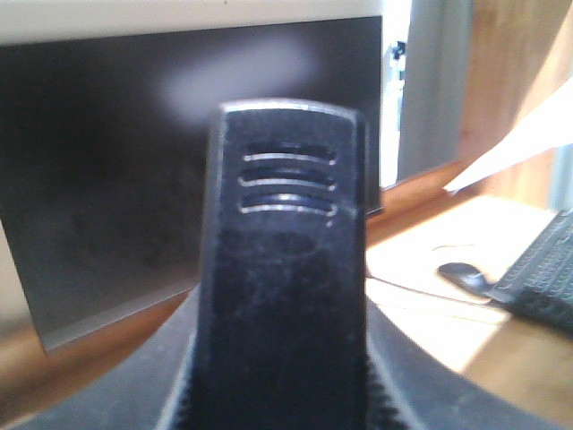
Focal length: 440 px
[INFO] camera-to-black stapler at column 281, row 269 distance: 7.7 centimeters
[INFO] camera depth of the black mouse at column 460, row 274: 77.5 centimeters
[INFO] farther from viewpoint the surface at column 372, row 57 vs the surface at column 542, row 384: the surface at column 372, row 57
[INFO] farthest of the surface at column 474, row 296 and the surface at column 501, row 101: the surface at column 501, row 101
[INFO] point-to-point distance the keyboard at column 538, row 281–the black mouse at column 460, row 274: 11.6 centimeters
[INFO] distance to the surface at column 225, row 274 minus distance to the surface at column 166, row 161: -42.1 centimeters
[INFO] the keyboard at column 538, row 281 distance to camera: 71.3 centimeters
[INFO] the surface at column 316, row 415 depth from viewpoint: 6.3 centimeters
